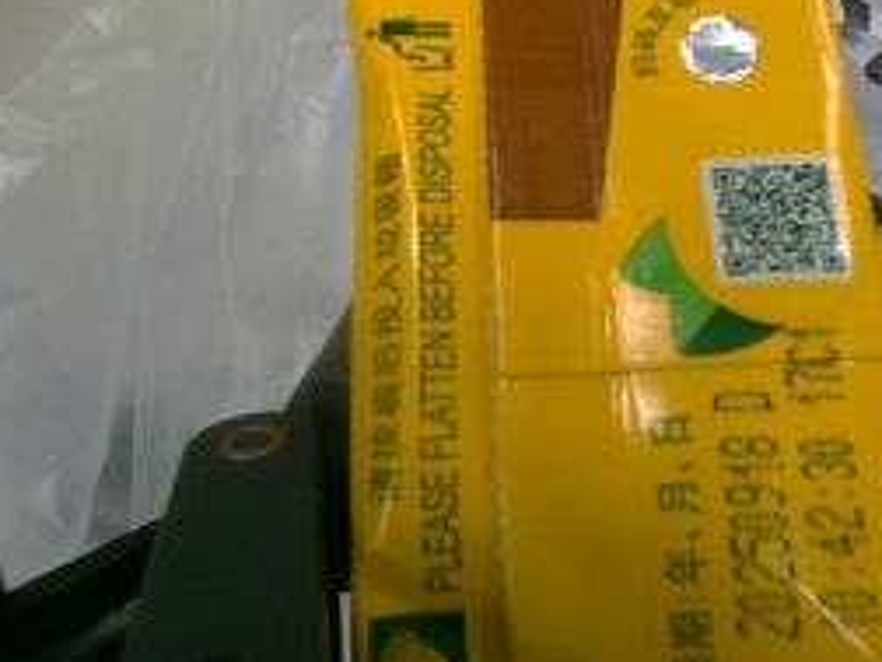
> Which side border of the image, left or right, has more space between it and the QR code?
left
> To blur out the QR code for privacy, which half of the image should I blur, left or right?
right
> Which side of the frame, left or right, is free of the plastic bag @ [82, 250]?
right
